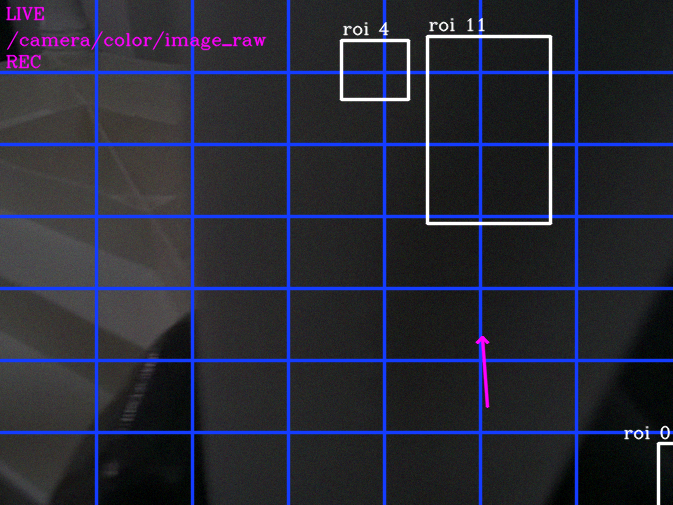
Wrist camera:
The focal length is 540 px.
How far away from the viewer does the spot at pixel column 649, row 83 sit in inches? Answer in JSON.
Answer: {"estimate_in": 1.8}
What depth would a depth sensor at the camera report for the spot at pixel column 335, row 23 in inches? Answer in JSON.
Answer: {"estimate_in": 1.8}
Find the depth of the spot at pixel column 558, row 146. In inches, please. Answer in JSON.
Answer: {"estimate_in": 1.8}
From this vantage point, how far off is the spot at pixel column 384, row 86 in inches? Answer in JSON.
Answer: {"estimate_in": 1.8}
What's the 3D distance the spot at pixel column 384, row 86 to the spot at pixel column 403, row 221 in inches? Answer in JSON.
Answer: {"estimate_in": 0.5}
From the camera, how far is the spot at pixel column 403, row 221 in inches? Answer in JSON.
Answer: {"estimate_in": 2.0}
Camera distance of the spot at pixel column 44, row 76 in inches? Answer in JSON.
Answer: {"estimate_in": 17.8}
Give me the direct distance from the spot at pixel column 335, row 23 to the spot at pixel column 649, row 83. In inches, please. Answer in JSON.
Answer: {"estimate_in": 1.1}
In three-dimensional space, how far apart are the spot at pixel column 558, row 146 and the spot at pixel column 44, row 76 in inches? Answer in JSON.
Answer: {"estimate_in": 20.1}
